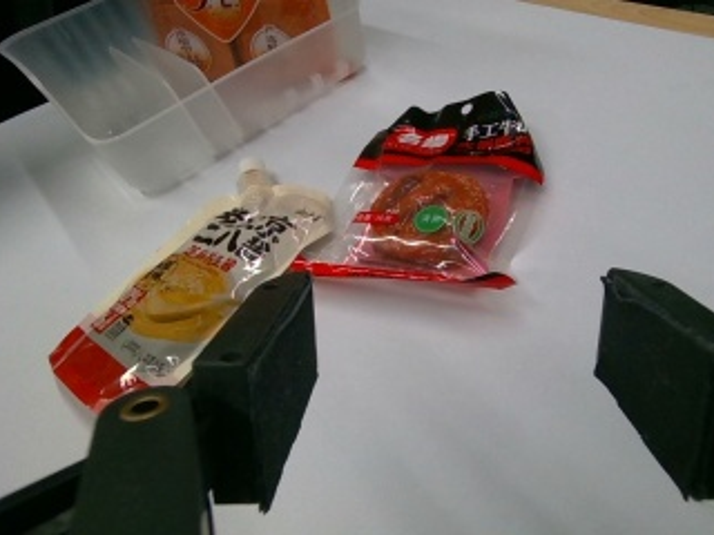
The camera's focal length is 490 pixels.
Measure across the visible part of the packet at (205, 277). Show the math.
Actual size ≈ 16.1 cm
Edges: (82, 401), (298, 185)
Size in the image = √((298 - 82)² + (401 - 185)²) = 305 px
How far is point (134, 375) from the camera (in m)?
0.220
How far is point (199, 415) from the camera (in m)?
0.068
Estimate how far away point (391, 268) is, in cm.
23.7
